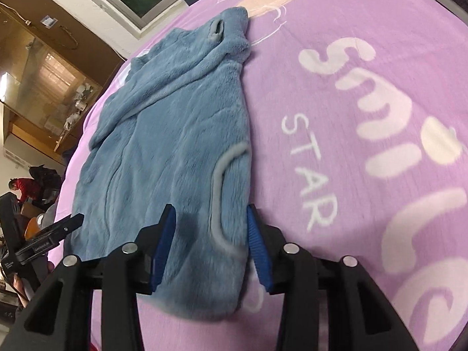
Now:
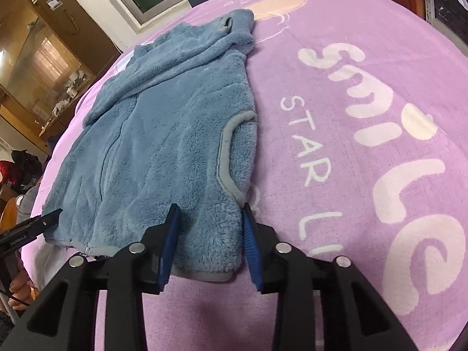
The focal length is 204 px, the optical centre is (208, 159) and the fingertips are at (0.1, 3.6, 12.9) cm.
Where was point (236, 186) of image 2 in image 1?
[229, 239]
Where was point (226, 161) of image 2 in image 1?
[217, 211]
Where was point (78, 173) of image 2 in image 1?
[88, 201]
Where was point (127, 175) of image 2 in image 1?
[129, 212]
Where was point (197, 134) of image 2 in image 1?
[190, 174]
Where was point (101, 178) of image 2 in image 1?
[105, 210]
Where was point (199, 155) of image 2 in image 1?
[191, 202]
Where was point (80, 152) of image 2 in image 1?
[88, 179]
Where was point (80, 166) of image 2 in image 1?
[89, 194]
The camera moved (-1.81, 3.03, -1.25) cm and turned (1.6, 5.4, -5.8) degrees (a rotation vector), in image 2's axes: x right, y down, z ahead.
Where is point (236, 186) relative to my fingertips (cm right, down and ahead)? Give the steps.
Same point in image 1: (229, 239)
Lens distortion: small
Without the rotation = (229, 239) rotated by (-1.6, -5.4, 5.8) degrees = (201, 246)
Shift in y = 246 - 186 = 60 px
Pixels from centre = 246 - 159 = 87 px
Depth = (focal length * move down - pixels from centre * move ahead) / shift = (204 * 3.03 - 87 * (-1.25)) / 60 = (618.12 - (-108.75)) / 60 = 726.87 / 60 = 12.1 cm
Right of the camera = (x - centre x) * depth / focal length = (236 - 208) * 12.1 / 204 = 1.7 cm
Down from the camera = (y - centre y) * depth / focal length = (186 - 159) * 12.1 / 204 = 1.6 cm
From the fingertips = (right, down, depth) - fingertips = (1.7, 1.6, 12.1) - (0.1, 3.6, 12.9) = (1.6, -2.0, -0.8) cm
Is that point where the fingertips would close? no
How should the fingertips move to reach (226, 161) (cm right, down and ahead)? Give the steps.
Same point in image 1: (217, 211)
Lens distortion: small
Without the rotation = (217, 211) rotated by (-1.6, -5.4, 5.8) degrees = (192, 217)
Shift in y = 217 - 161 = 56 px
Pixels from centre = 217 - 159 = 58 px
Depth = (focal length * move down - pixels from centre * move ahead) / shift = (204 * 3.03 - 58 * (-1.25)) / 56 = (618.12 - (-72.5)) / 56 = 690.62 / 56 = 12.3 cm
Right of the camera = (x - centre x) * depth / focal length = (226 - 208) * 12.3 / 204 = 1.1 cm
Down from the camera = (y - centre y) * depth / focal length = (161 - 159) * 12.3 / 204 = 0.1 cm
From the fingertips = (right, down, depth) - fingertips = (1.1, 0.1, 12.3) - (0.1, 3.6, 12.9) = (1.0, -3.5, -0.6) cm
Is that point where the fingertips would close? no
